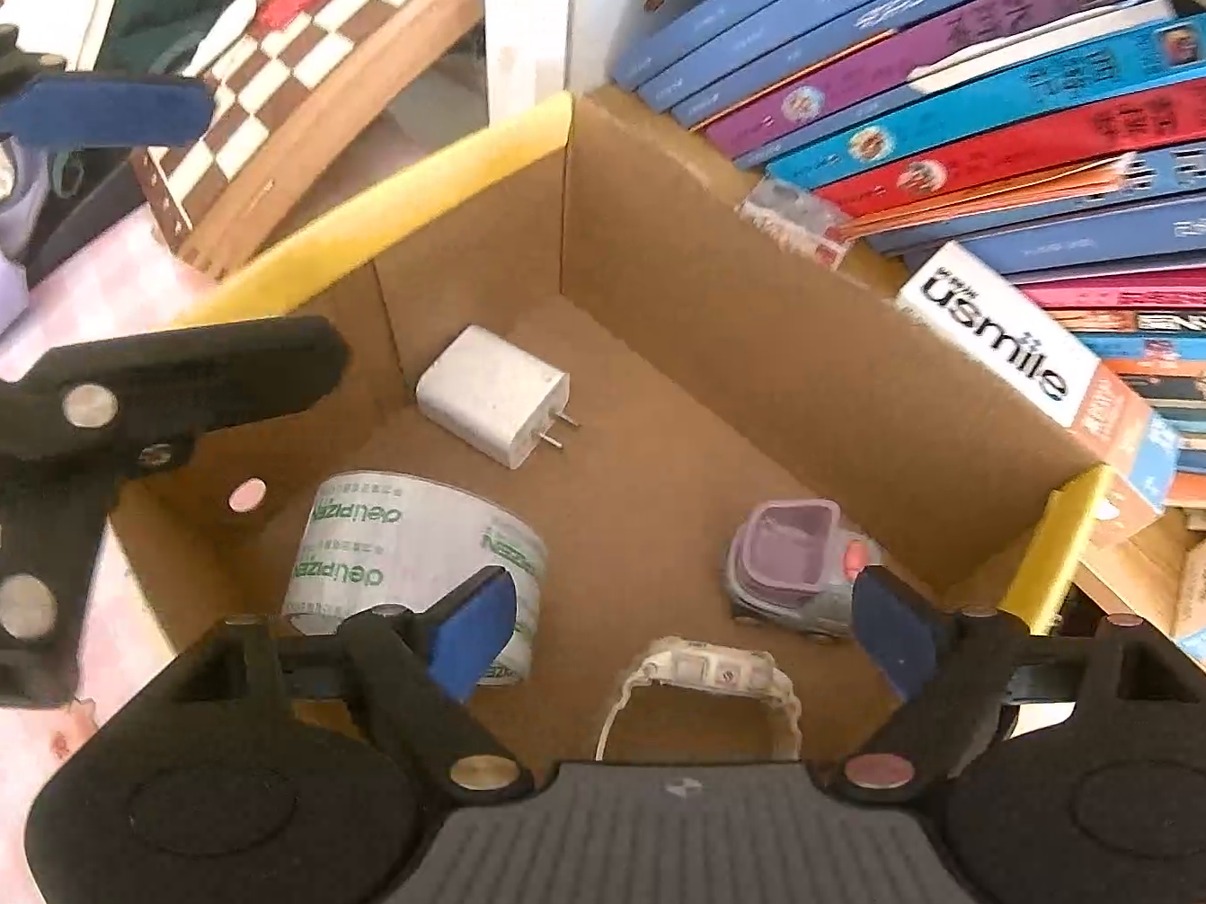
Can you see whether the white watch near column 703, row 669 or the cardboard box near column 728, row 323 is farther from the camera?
The cardboard box is further.
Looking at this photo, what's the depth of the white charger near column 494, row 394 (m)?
It's 0.263 m away.
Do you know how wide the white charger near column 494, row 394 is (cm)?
Something like 5.6 cm.
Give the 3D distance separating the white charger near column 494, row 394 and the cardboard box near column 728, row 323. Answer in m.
Around 0.097 m, point to point.
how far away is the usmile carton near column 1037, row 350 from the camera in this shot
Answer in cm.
It's roughly 24.9 cm from the lens.
